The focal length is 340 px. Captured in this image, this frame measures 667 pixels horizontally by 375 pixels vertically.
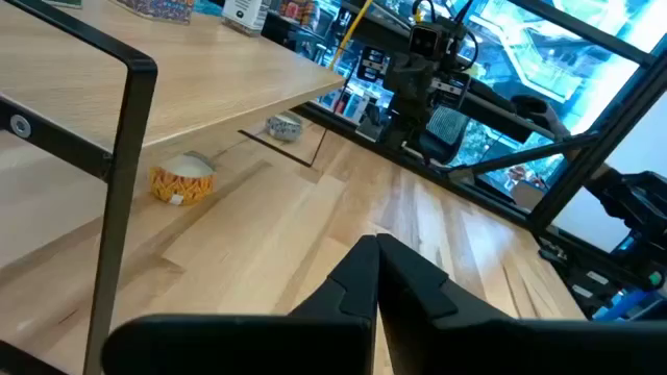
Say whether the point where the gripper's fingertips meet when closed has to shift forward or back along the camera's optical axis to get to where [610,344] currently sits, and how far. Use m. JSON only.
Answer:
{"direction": "back", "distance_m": 0.074}

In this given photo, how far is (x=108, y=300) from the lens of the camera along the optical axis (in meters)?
0.14

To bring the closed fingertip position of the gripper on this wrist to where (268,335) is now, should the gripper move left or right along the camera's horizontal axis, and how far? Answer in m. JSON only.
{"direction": "left", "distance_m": 0.017}

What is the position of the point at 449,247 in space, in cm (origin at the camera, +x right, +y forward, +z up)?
(17.3, 51.1, -8.5)

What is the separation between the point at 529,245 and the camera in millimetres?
683

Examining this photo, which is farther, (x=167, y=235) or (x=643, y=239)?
(x=643, y=239)

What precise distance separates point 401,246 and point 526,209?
832 millimetres

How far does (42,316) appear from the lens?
0.651 ft

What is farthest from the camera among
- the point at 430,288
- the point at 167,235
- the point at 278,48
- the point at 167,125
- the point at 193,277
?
the point at 278,48

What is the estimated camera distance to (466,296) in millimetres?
65

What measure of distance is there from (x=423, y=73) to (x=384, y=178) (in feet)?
0.67

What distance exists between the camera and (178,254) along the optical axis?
0.28 metres

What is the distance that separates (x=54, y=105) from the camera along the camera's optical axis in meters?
0.12

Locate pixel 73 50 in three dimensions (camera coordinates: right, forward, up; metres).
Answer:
(-0.129, 0.164, 0.070)

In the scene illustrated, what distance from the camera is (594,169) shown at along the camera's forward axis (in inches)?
26.73

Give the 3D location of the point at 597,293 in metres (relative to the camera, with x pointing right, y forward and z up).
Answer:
(0.585, 0.746, -0.227)

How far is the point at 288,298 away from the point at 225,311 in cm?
5.6

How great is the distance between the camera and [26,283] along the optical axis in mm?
210

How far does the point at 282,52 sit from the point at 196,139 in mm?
323

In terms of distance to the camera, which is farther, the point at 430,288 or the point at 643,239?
the point at 643,239

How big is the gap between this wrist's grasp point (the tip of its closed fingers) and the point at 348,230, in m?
0.32

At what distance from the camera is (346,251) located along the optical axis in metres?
0.39

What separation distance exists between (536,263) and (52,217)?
0.69 metres

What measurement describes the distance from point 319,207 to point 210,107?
278 millimetres

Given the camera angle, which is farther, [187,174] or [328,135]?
[328,135]

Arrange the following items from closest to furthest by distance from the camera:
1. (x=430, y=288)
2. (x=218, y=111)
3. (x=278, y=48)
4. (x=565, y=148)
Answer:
(x=430, y=288) < (x=218, y=111) < (x=278, y=48) < (x=565, y=148)

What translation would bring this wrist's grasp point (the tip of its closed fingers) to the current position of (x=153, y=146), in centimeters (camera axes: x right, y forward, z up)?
(-7.9, 1.7, 3.6)
